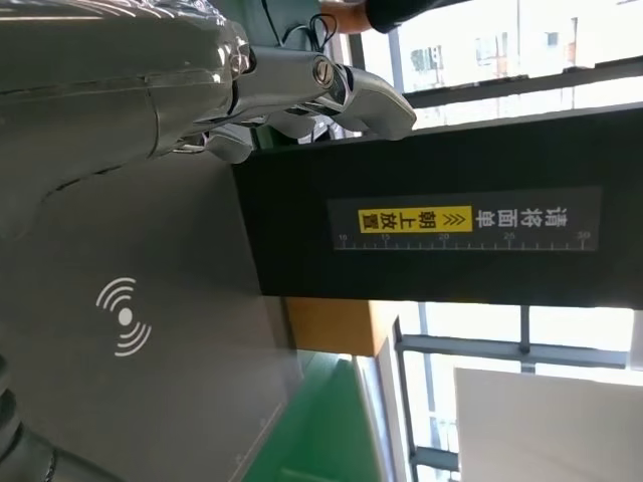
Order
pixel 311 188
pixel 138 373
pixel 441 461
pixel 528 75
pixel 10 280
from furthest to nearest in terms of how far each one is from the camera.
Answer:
1. pixel 441 461
2. pixel 528 75
3. pixel 311 188
4. pixel 138 373
5. pixel 10 280

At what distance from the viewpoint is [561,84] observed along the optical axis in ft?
8.380

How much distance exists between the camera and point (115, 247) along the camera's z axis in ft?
0.870

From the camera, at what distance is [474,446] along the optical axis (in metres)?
2.259

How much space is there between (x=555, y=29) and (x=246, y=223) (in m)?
2.767

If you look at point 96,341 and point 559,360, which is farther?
point 559,360

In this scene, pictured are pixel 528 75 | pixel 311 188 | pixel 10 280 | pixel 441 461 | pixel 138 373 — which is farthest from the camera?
pixel 441 461

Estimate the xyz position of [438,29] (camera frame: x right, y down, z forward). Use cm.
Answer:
(70.6, -128.4, 267.9)

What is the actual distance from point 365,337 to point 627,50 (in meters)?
2.764

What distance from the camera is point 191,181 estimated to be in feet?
1.125

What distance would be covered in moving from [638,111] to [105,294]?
1.111 ft

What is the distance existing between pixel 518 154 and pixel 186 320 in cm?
26.6

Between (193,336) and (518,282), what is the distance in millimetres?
252

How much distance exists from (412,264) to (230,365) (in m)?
0.181

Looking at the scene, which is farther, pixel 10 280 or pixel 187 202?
pixel 187 202

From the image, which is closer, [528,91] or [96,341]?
[96,341]

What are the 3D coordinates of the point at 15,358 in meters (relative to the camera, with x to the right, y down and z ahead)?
(-0.148, 0.057, 0.200)

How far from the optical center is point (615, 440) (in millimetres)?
2094

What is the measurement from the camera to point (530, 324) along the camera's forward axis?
9.238 feet

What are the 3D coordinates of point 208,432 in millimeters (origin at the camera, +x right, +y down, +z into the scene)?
(-92, 155, 345)

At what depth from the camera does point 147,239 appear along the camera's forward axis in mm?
294

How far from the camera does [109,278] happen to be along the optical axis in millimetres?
259

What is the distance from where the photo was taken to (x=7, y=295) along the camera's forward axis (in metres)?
0.199
